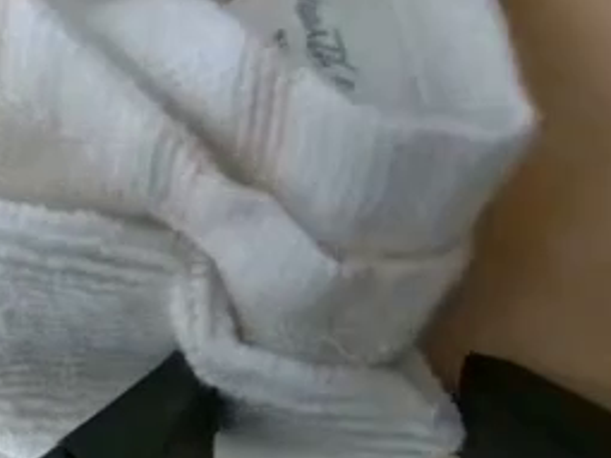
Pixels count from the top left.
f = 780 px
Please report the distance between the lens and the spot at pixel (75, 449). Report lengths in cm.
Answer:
Roughly 7.0 cm
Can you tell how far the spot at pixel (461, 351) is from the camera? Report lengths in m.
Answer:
Roughly 0.098 m
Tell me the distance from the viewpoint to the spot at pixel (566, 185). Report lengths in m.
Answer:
Roughly 0.085 m
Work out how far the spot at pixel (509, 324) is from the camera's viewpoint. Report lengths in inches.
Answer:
Roughly 3.6 in
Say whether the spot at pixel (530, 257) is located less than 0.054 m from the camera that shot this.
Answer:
No
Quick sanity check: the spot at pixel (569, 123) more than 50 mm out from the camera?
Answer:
Yes
